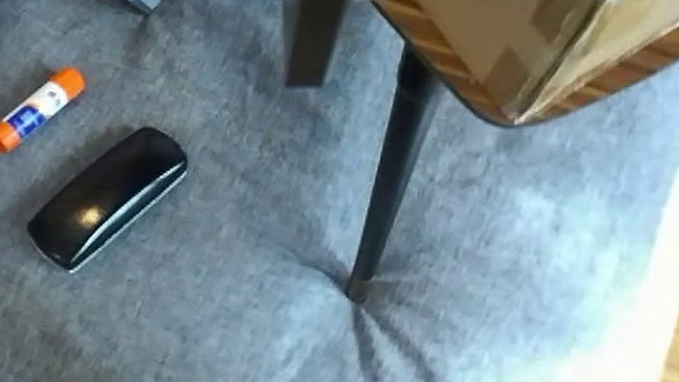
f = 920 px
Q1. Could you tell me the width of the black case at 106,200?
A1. around 6.4 centimeters

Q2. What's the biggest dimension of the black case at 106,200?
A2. around 15.5 centimeters

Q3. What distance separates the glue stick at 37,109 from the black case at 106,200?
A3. around 11.1 centimeters

